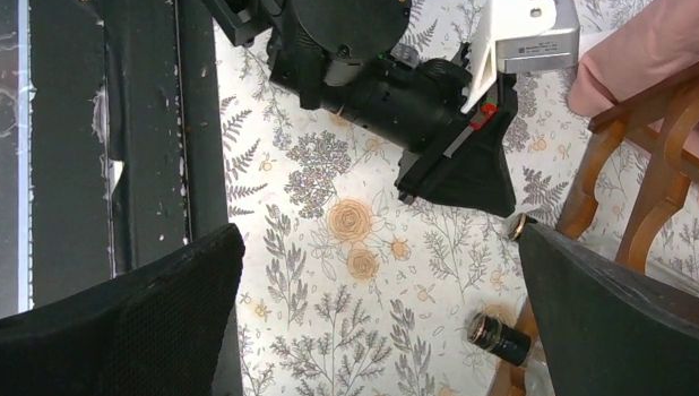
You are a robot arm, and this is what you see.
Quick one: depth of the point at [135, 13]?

462 mm.

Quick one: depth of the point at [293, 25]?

233 mm.

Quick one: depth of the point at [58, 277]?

413 mm.

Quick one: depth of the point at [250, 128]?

461 mm.

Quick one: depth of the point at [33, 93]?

434 mm.

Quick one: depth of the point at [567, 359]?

113 mm.

